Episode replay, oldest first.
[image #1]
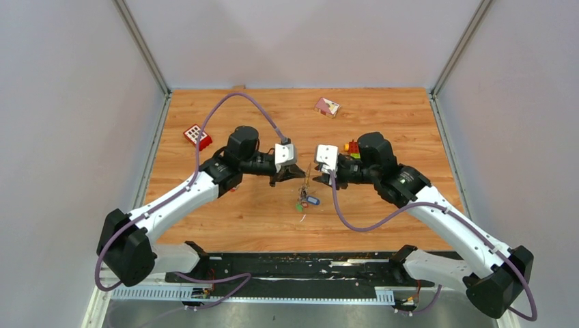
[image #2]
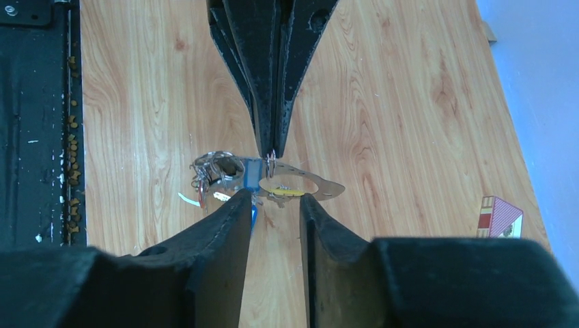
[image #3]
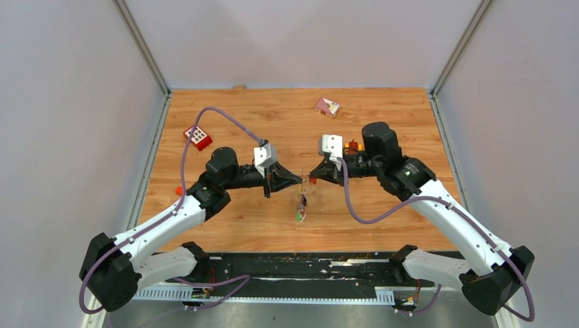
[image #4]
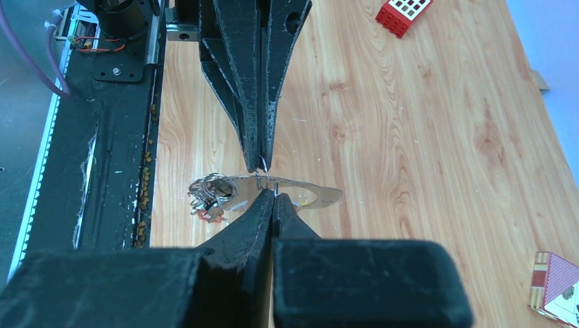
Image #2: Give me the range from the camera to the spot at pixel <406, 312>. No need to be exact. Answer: 30 millimeters
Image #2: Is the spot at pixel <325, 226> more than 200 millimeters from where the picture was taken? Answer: Nope
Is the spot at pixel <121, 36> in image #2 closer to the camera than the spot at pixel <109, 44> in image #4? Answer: Yep
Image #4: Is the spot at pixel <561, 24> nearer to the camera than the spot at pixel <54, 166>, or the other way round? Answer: The spot at pixel <54, 166>
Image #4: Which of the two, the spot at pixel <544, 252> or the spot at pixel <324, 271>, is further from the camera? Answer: The spot at pixel <544, 252>
